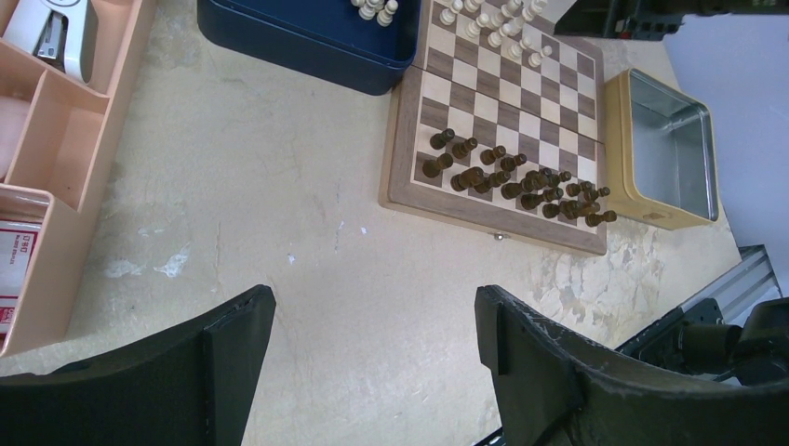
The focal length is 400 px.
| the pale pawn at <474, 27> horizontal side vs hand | Right |
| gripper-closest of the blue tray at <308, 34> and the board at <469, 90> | The blue tray |
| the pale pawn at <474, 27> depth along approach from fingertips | 37.8 centimeters |
